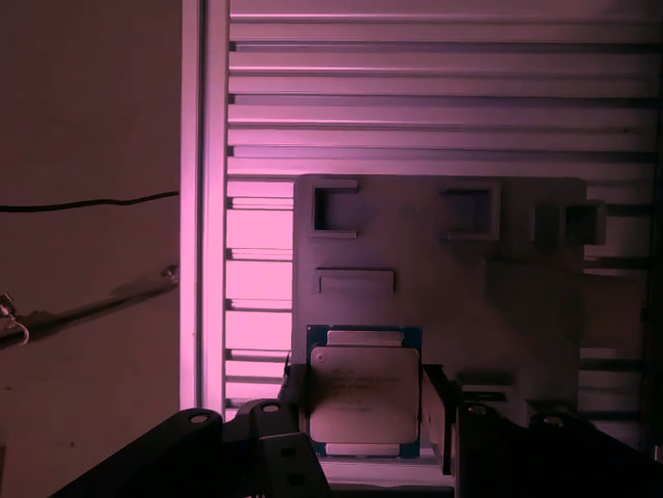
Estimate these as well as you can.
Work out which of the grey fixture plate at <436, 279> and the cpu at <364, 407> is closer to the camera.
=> cpu
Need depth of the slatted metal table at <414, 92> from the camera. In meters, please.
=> 0.309
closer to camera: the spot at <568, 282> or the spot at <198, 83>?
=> spot at <568, 282>
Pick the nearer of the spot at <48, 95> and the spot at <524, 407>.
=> spot at <524, 407>
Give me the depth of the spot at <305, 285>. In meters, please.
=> 0.310
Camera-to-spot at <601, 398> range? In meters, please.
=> 0.314
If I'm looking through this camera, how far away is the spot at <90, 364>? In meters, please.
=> 1.189
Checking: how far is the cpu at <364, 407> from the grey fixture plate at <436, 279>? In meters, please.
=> 0.169
